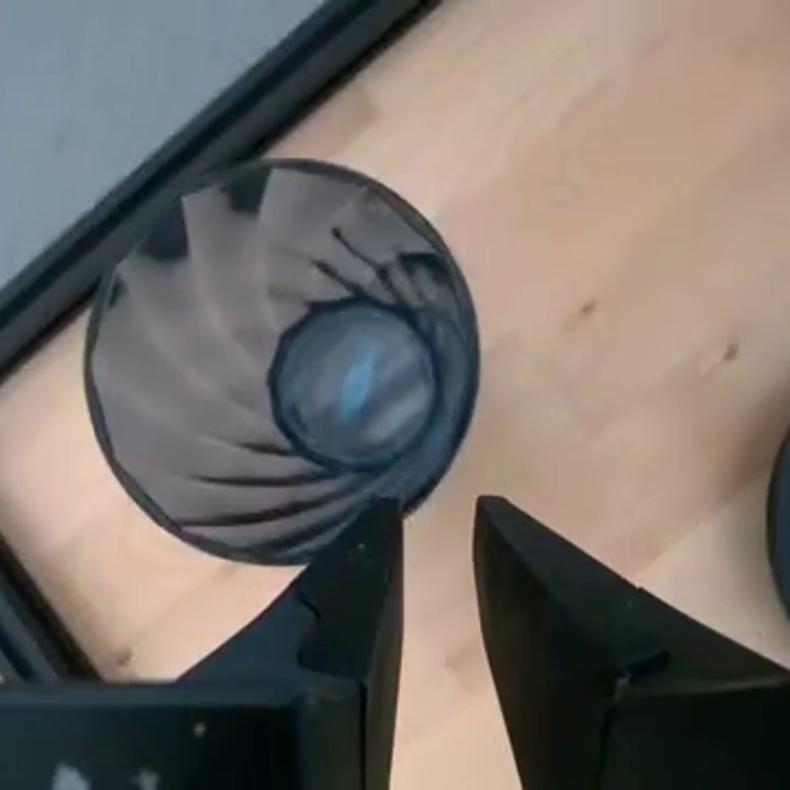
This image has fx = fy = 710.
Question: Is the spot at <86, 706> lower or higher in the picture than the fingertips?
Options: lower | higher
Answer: lower

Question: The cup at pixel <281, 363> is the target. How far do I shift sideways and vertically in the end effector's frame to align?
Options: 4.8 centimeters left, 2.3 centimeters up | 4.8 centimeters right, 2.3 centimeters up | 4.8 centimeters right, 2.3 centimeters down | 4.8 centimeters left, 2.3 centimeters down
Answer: 4.8 centimeters left, 2.3 centimeters down

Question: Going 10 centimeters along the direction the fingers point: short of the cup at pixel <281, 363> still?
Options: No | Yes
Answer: Yes

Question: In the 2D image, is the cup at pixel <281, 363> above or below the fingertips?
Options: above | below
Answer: above

